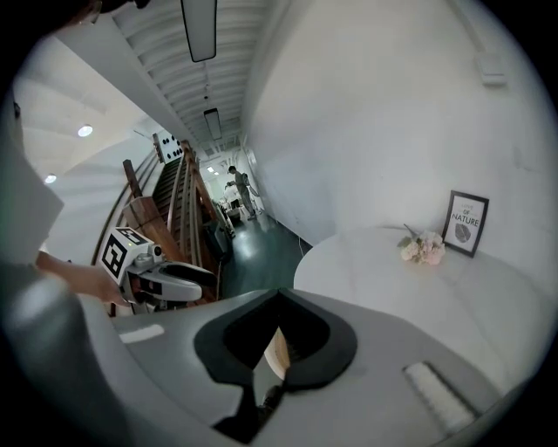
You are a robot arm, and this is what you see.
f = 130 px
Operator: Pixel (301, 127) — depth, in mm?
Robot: about 938 mm
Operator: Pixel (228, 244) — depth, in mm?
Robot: about 2511 mm
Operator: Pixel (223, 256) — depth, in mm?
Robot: about 2136 mm
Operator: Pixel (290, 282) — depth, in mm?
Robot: about 1443 mm
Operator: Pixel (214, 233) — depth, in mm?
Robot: about 2051 mm
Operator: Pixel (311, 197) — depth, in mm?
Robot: about 1294 mm
